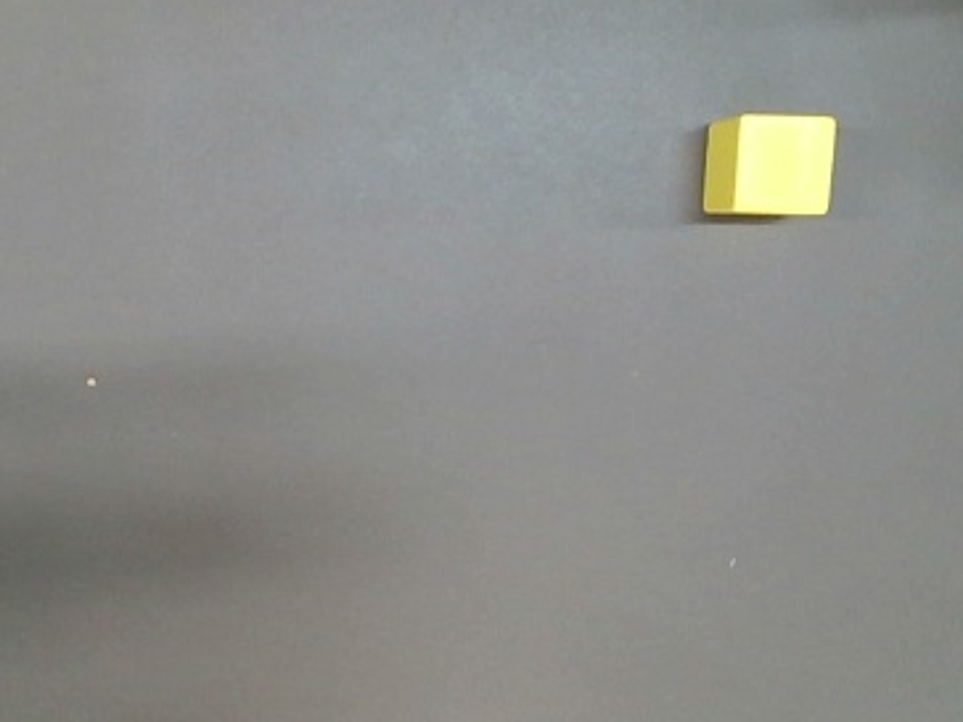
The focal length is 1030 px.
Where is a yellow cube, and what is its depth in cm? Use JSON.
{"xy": [771, 162], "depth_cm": 52.2}
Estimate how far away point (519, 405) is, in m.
0.591
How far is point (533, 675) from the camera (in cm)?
61.8
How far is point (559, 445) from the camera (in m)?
0.594
